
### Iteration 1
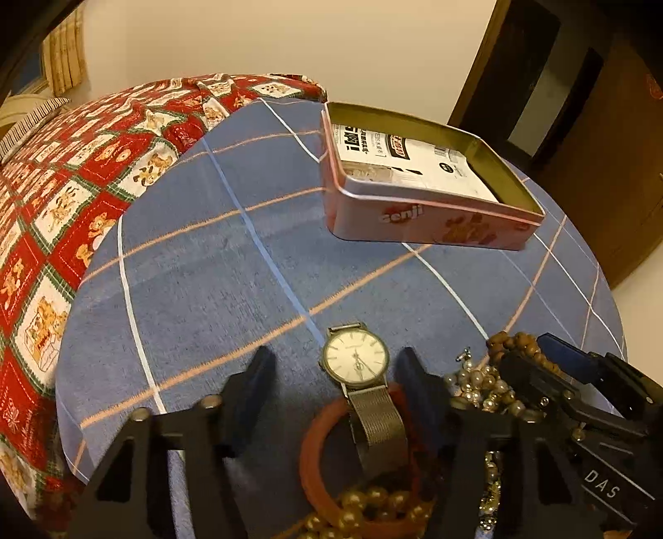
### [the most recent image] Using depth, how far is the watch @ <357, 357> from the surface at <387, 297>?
About 5.0 centimetres


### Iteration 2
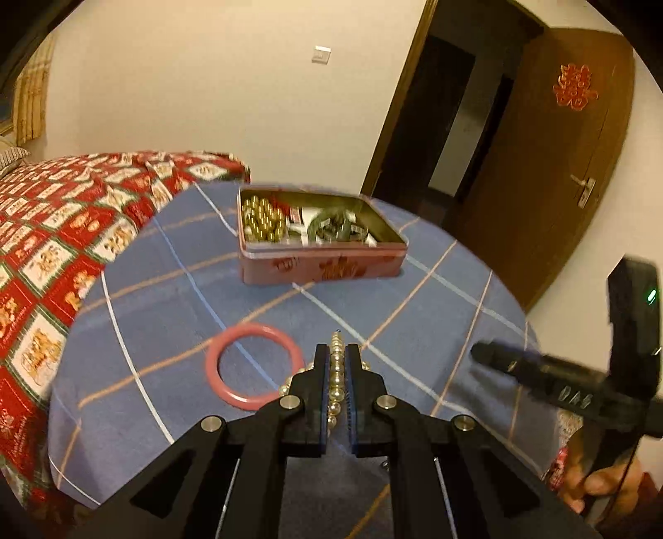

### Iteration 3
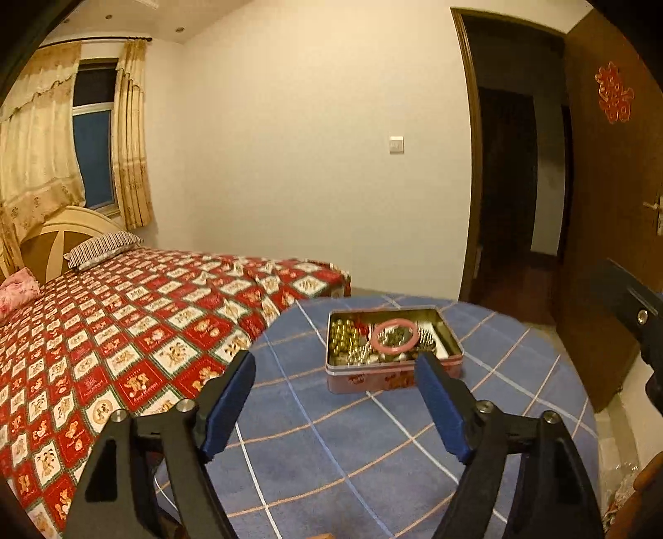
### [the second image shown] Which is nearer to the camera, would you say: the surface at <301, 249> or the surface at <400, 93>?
The surface at <301, 249>

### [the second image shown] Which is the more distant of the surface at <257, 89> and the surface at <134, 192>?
The surface at <257, 89>

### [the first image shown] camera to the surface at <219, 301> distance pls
About 13.0 centimetres

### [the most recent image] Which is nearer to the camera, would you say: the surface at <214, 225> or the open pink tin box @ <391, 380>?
The open pink tin box @ <391, 380>

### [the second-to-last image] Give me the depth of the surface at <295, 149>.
About 131.3 centimetres

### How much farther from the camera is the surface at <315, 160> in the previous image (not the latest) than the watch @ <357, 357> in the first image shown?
124.8 centimetres

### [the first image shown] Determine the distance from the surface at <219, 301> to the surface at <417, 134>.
About 27.2 centimetres

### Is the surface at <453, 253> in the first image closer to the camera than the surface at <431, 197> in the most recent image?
Yes

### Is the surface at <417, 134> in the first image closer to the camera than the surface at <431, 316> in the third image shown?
Yes

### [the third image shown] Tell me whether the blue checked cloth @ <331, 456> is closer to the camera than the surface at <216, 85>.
Yes

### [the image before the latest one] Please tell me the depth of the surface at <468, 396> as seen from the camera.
About 20.7 centimetres

